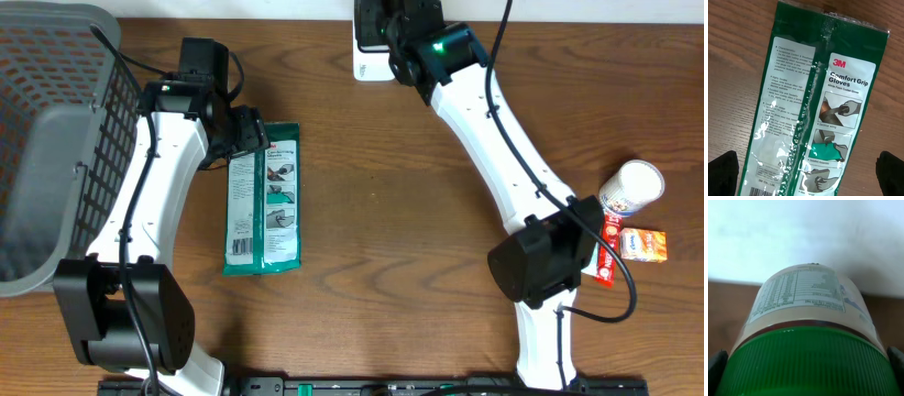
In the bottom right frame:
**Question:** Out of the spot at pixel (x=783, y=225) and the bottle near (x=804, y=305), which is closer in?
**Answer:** The bottle near (x=804, y=305)

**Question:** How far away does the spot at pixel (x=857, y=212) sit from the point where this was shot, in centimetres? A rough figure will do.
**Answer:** Roughly 26cm

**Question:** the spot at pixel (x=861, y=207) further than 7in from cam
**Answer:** Yep

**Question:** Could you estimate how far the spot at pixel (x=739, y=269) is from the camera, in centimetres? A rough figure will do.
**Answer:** Roughly 42cm

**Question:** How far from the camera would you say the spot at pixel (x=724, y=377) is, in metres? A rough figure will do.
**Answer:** Roughly 0.07m

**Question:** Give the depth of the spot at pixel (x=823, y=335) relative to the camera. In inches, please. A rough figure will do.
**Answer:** Roughly 3in

